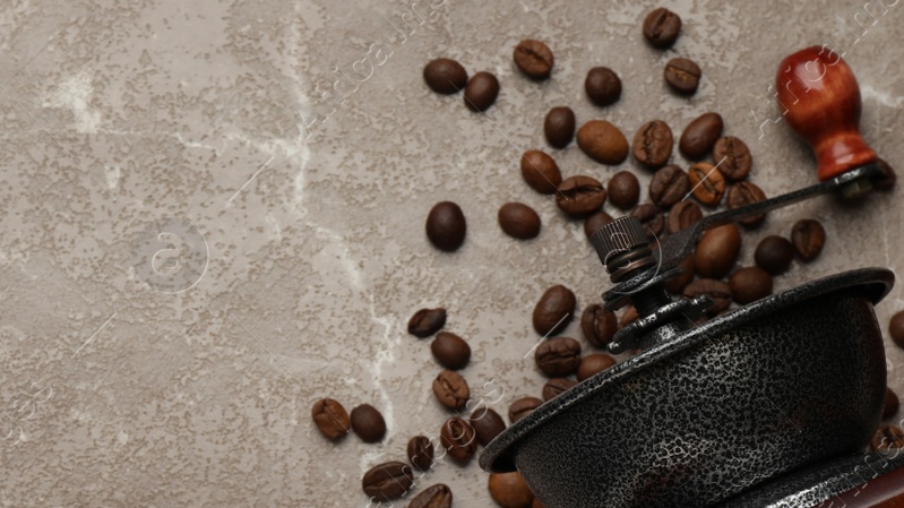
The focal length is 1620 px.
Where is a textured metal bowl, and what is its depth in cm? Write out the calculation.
Pixel: (707, 412)
Edges: (530, 488), (877, 332)
Apparent size = √((877 − 530)² + (488 − 332)²) = 380 px
Real size ≈ 8.8 cm
Depth = focal length × real size / apparent size = 1620 × 8.8 / 380 = 37.5 cm
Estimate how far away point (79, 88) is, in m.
0.47
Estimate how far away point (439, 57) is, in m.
0.47
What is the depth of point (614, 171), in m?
0.47
